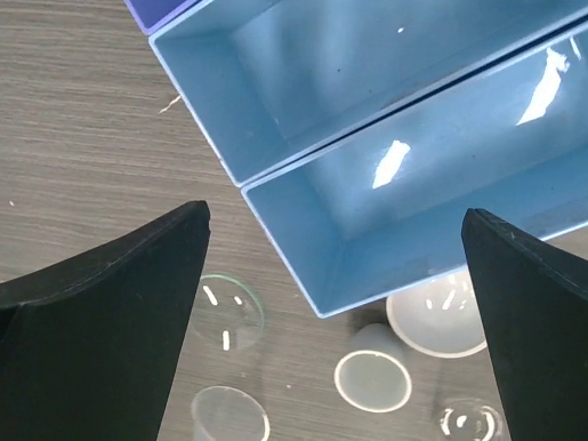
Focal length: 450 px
Prompt: At a 82 mm opening, is the small white cup at pixel (x=371, y=375) too wide for the gripper fingers?
Response: No.

Prompt: the spot where the round white evaporating dish at pixel (x=435, y=314) is: what camera-relative move (left/right, up/down, forward/back) gets the small white cup at pixel (x=371, y=375) there?
Response: Right by 37 mm, then up by 40 mm, then back by 9 mm.

